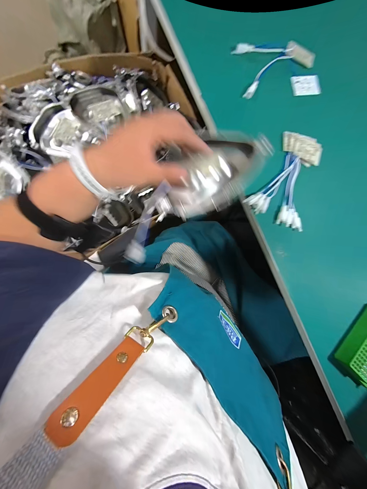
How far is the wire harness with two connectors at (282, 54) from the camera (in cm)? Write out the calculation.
Opposite edges: (231, 54), (314, 54)
Physical size ≈ 16.6 cm
Size in pixels = 314 − 231 = 83 px
Focal length ≈ 170 px
Distance = focal length × physical size / size in pixels = 170 × 16.6 / 83 = 34.0 cm
